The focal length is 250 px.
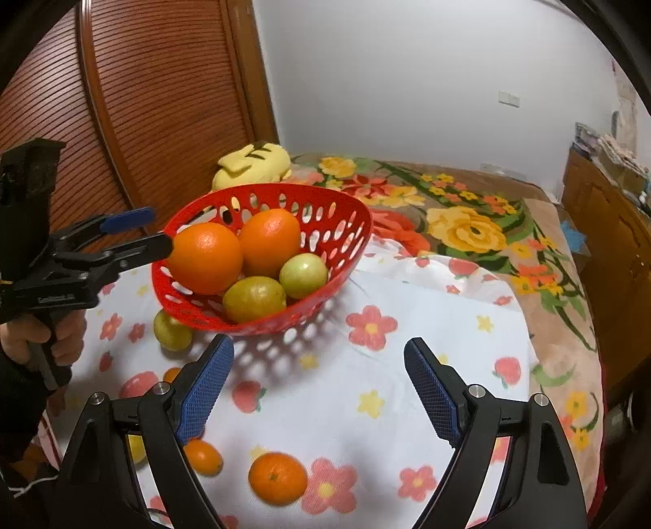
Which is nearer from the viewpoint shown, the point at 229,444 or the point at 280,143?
the point at 229,444

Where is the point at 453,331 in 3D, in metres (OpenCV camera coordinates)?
(0.145, 0.067, 0.237)

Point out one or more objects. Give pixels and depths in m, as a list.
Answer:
- yellow-green fruit [172,330]: 0.235 m
- big orange [203,258]: 0.223 m

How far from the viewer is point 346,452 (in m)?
0.170

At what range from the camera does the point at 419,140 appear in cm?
165.1

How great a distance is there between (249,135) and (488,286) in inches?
48.39

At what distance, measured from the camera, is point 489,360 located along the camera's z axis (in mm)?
203

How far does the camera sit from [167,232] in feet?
0.872

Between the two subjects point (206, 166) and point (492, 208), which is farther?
point (206, 166)

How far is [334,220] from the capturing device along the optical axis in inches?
11.94

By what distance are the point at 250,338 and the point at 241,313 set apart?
4.6 cm

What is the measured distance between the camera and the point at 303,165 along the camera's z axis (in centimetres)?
122.4

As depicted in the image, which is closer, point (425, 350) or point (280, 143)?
point (425, 350)

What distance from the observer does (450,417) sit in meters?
0.063

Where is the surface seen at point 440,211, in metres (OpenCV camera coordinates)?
(0.463, -0.220, 0.864)

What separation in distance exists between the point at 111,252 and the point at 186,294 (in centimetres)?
14.0

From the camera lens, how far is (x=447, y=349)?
0.224 meters

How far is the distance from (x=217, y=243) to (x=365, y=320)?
6.89 inches
